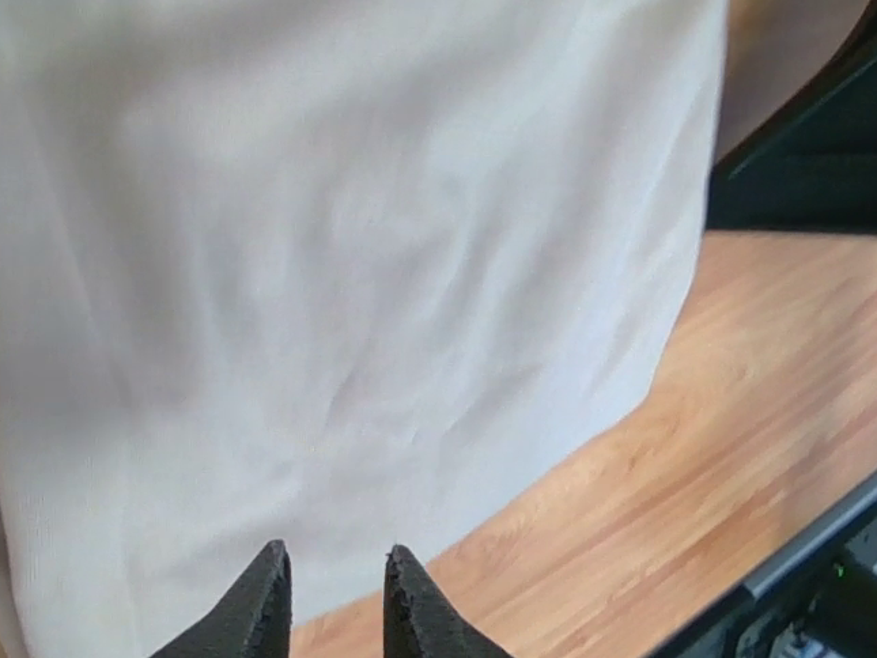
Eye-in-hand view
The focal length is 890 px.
Estimate how much forward motion is left before the fingertips draw level with the beige fabric at (252, 204). Round it.
3 inches along the approach axis.
Is the beige fabric at (252, 204) sitting left or right of the fingertips?
Left, I think.
